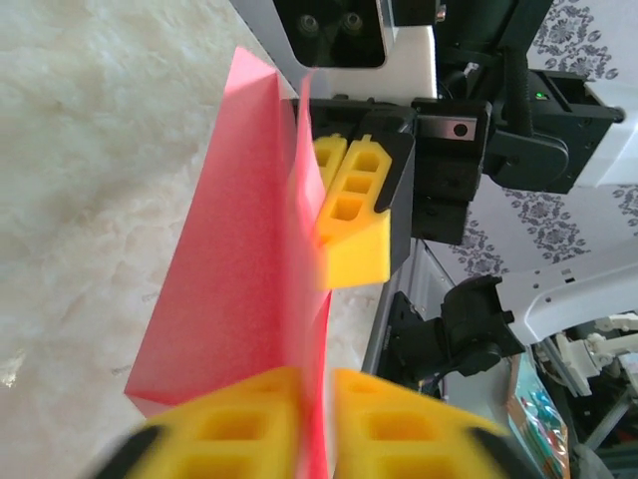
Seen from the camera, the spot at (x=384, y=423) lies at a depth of 7.0 centimeters.
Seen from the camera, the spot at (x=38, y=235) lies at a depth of 23.4 centimeters.
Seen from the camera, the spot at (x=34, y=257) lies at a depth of 22.8 centimeters.
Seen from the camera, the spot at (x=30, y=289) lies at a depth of 21.9 centimeters.
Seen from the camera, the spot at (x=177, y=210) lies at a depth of 32.6 centimeters.
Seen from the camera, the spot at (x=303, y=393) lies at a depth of 8.0 centimeters.
